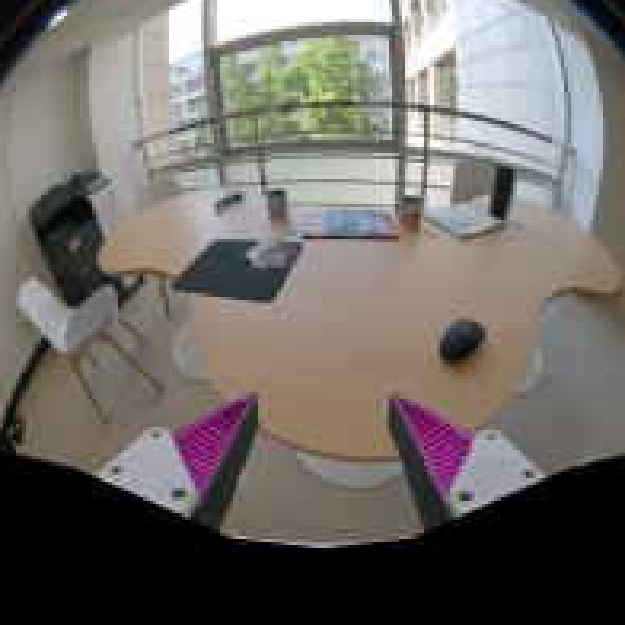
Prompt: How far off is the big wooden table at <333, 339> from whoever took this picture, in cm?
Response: 49.6 cm.

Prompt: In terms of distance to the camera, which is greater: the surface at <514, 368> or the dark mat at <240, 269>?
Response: The dark mat at <240, 269>.

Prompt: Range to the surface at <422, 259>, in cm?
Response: 66.0 cm.

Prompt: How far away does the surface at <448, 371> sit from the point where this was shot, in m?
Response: 0.418 m.

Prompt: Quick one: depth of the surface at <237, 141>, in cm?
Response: 200.0 cm.

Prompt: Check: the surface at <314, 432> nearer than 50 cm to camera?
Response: Yes.

